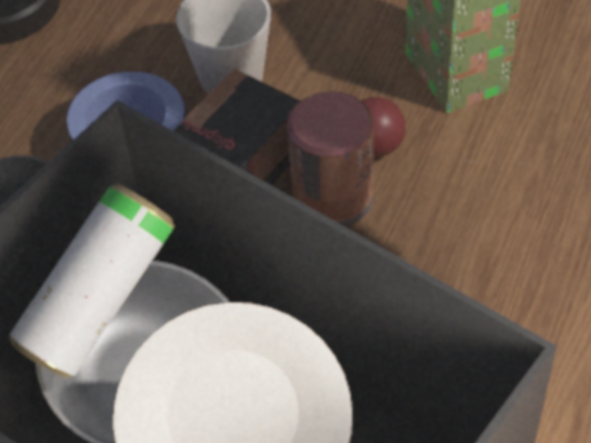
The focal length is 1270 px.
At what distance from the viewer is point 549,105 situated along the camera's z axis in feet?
4.055

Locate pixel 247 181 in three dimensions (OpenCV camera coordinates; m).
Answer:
(-0.035, -0.029, 0.915)

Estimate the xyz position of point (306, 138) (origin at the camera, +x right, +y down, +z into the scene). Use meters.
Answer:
(0.009, -0.070, 1.080)

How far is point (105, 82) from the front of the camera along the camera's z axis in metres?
1.216

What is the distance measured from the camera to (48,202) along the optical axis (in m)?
0.946

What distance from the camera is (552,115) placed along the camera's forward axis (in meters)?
1.228

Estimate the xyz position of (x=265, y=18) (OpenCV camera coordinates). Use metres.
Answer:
(-0.029, -0.194, 1.228)

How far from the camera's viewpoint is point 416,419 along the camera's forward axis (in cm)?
100.8

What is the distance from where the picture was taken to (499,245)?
113.8 centimetres

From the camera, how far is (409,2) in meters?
1.226

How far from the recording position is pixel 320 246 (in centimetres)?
91.3

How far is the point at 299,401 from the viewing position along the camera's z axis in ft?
2.908
